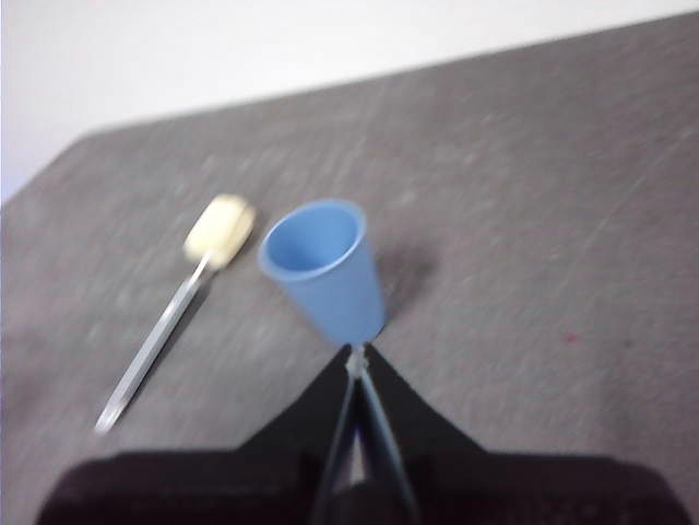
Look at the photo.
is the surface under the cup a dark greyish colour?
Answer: yes, the surface under it is dark grey.
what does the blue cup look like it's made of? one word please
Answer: plastic
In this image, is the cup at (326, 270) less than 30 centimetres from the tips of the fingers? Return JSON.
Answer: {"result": true}
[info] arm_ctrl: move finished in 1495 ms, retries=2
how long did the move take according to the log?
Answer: 1495 ms
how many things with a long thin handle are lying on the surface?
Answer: there's one thing with a long thin handle.
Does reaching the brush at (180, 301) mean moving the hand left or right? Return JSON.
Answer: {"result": "left"}
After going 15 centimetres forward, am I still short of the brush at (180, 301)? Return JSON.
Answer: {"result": true}
